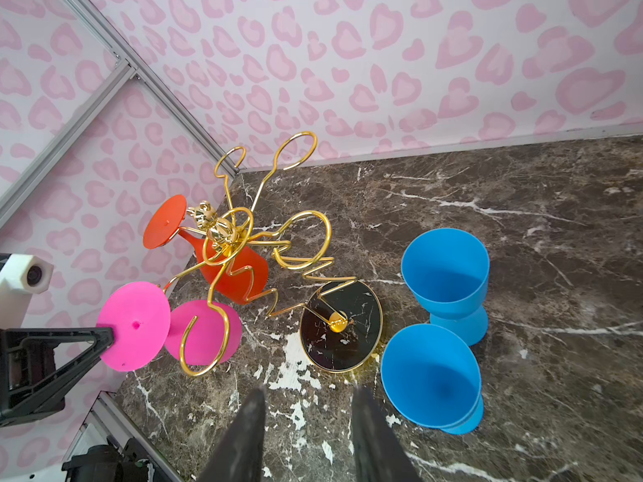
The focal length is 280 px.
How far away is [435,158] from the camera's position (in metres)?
0.590

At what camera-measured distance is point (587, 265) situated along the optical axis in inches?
15.27

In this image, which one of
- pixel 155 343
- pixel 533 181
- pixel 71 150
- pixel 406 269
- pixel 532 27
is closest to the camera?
pixel 155 343

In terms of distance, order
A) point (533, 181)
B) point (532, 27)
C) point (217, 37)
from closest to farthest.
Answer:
point (532, 27)
point (533, 181)
point (217, 37)

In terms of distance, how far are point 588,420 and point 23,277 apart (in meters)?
0.594

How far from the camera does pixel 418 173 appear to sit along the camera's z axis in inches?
23.23

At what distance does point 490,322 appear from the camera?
40.2 centimetres

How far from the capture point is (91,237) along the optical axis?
0.676 meters

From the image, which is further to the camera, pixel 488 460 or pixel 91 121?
pixel 91 121

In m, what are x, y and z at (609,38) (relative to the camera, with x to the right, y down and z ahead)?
(0.384, -0.253, 0.398)

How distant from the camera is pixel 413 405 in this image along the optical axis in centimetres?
28.5

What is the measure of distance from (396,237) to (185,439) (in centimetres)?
55.2

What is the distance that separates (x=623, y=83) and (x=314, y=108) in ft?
1.689

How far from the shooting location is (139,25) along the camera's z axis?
0.629 m

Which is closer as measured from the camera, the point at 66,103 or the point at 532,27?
the point at 532,27

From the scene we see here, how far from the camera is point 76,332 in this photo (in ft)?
0.780

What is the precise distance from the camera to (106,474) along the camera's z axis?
0.431 m

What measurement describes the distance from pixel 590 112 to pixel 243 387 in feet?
2.435

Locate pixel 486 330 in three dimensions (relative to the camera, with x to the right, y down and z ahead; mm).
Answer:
(223, 114, 393)

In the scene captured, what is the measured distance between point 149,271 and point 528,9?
968mm

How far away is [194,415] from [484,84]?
790 mm

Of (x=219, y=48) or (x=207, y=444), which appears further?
(x=219, y=48)

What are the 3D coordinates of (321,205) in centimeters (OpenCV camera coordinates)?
(-0.3, -8.0, 67.5)
